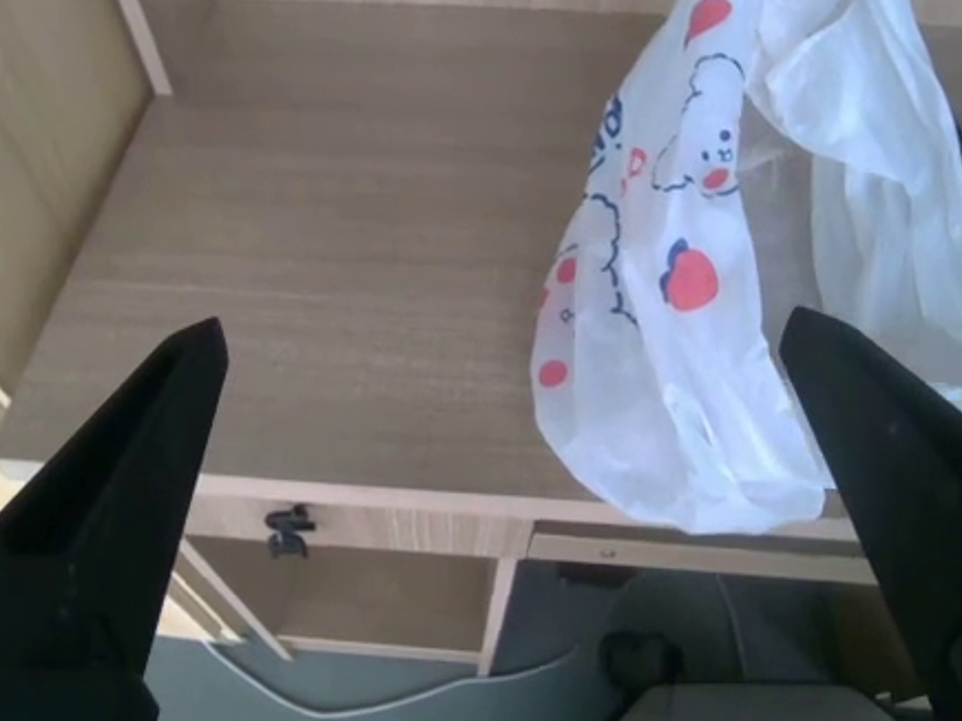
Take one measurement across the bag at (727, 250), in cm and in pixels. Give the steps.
Physical size ≈ 25.3 cm
Endpoints: (539, 312), (961, 174)
Apparent size = √((961 − 539)² + (312 − 174)²) = 444 px
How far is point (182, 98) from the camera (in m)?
0.600
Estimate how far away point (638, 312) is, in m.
0.344
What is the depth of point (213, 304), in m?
0.482
